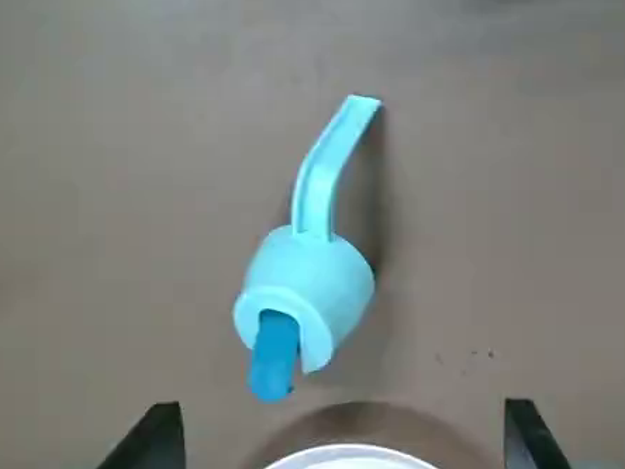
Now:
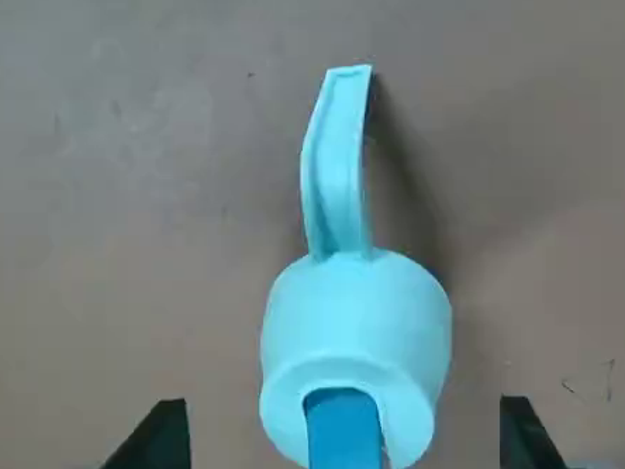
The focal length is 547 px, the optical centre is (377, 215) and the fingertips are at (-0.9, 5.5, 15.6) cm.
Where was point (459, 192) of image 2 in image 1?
[414, 207]
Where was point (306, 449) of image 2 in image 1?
[253, 340]
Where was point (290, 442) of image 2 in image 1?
[246, 334]
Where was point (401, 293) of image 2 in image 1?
[340, 268]
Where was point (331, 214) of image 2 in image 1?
[309, 205]
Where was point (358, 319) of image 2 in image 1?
[306, 275]
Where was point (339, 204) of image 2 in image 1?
[317, 200]
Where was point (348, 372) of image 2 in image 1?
[288, 305]
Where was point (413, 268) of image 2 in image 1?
[354, 254]
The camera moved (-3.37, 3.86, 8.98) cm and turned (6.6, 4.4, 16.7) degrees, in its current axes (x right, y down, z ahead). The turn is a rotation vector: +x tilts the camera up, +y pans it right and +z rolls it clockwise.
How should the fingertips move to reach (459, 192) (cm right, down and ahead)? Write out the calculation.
Match in image 1: (414, 207)
Lens distortion: small
With the camera's turn undone = (414, 207) rotated by (-6.6, -4.4, -16.7) degrees = (378, 265)
Parallax in x = 378 - 459 = -81 px
Pixels from centre = 378 - 377 = 1 px
Depth = (focal length × move right - pixels from centre × move ahead) / parallax = (547 × (-3.37) - 1 × 8.98) / (-81) = (-1843.39 - 8.98) / (-81) = -1852.37 / (-81) = 22.9 cm
Right of the camera = (x - centre x) × depth / focal length = (459 - 377) × 22.9 / 547 = 3.4 cm
Down from the camera = (y - centre y) × depth / focal length = (192 - 215) × 22.9 / 547 = -1.0 cm
From the fingertips = (right, down, depth) - fingertips = (3.4, -1.0, 22.9) - (-0.9, 5.5, 15.6) = (4.3, -6.5, 7.3) cm
If I closed now, would that point be between the fingertips? no
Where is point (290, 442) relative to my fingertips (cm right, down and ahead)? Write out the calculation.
Match in image 1: (246, 334)
Lens distortion: small
With the camera's turn undone = (246, 334) rotated by (-6.6, -4.4, -16.7) degrees = (247, 446)
Parallax in x = 247 - 290 = -43 px
Pixels from centre = 247 - 377 = -130 px
Depth = (focal length × move right - pixels from centre × move ahead) / parallax = (547 × (-3.37) - (-130) × 8.98) / (-43) = (-1843.39 - (-1167.4)) / (-43) = -675.99 / (-43) = 15.7 cm
Right of the camera = (x - centre x) × depth / focal length = (290 - 377) × 15.7 / 547 = -2.5 cm
Down from the camera = (y - centre y) × depth / focal length = (442 - 215) × 15.7 / 547 = 6.5 cm
From the fingertips = (right, down, depth) - fingertips = (-2.5, 6.5, 15.7) - (-0.9, 5.5, 15.6) = (-1.6, 1.0, 0.1) cm
If I closed now, would that point be between the fingertips? maybe
